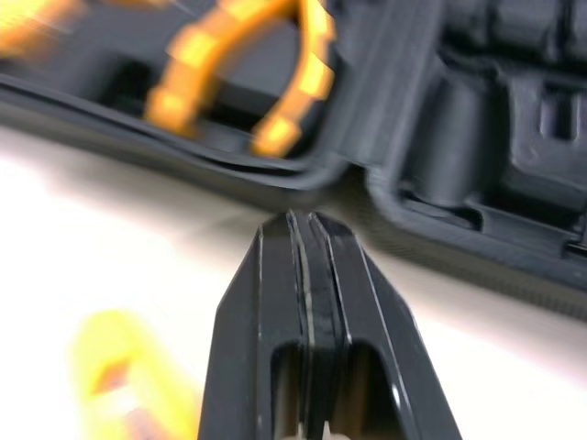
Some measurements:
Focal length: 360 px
**closest to cam between the spot at (420, 32) and the spot at (346, 302)?**
the spot at (346, 302)

**Of the spot at (282, 246) and the spot at (343, 113), which is a longer way from the camera?**
the spot at (343, 113)

**If you measured straight from the spot at (282, 246) to the spot at (504, 59) with a ruler, what would you get? In inches, please.**
5.4 in

**Which is at less depth: the spot at (504, 59) or the spot at (482, 139)?**
the spot at (482, 139)

**Kindly provide the distance between the spot at (343, 113) and the spot at (482, 139). In inches, please.**
2.0 in

**From the camera's point of view, is the spot at (334, 407) more than 1 in away? Reply YES or NO.**
YES

